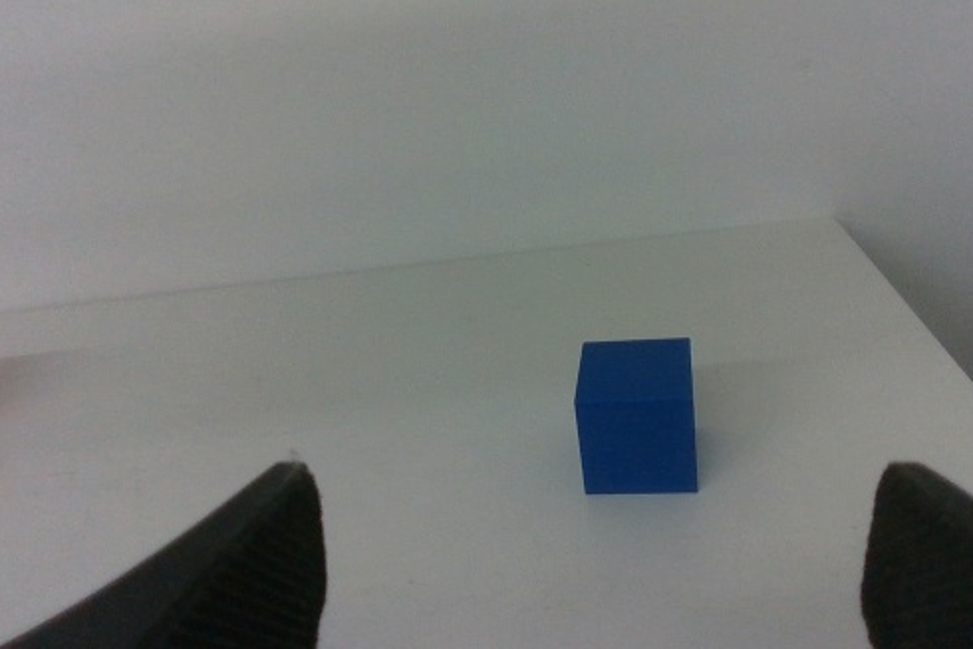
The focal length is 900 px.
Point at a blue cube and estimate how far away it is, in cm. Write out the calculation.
Position in the image: (636, 413)
Edges: (631, 342), (638, 493)
Apparent span = sqrt((638 - 631)^2 + (493 - 342)^2) = 151 px
True span ≈ 6.6 cm
Depth = focal length * true span / apparent span = 900 * 6.6 / 151 = 39.3 cm
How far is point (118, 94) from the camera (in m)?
0.583
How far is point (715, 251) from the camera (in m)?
0.614
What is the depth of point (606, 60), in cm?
58.2
